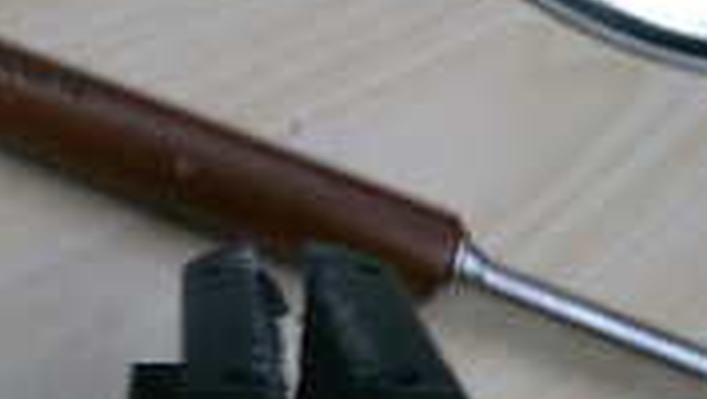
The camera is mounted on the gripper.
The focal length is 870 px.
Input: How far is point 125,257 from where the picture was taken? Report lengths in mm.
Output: approx. 150 mm
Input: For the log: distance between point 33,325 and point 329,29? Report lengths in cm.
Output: approx. 9.5 cm
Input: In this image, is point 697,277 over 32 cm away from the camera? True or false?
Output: false
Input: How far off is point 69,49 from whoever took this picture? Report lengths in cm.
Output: approx. 17.4 cm
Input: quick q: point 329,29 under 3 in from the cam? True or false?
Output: false
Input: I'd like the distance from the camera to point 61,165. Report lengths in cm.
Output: approx. 15.1 cm
